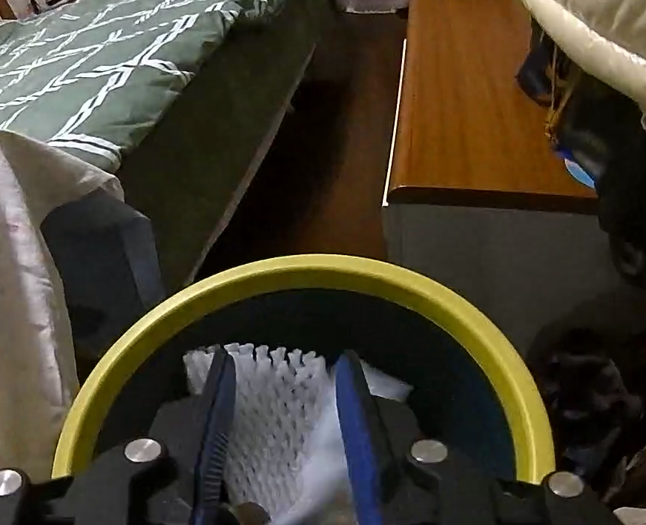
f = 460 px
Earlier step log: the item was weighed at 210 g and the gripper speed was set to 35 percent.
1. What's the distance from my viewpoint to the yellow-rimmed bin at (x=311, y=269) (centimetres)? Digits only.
24.9
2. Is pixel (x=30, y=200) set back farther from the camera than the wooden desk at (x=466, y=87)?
nope
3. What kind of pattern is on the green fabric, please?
White criss-crossing lines
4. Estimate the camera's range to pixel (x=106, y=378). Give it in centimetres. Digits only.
21.9
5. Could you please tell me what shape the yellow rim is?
Round, like a ring
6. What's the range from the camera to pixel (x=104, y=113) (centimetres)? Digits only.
69.8
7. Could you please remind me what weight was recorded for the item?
210 g
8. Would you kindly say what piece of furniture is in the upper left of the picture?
A bed
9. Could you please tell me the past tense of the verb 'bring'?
Brought
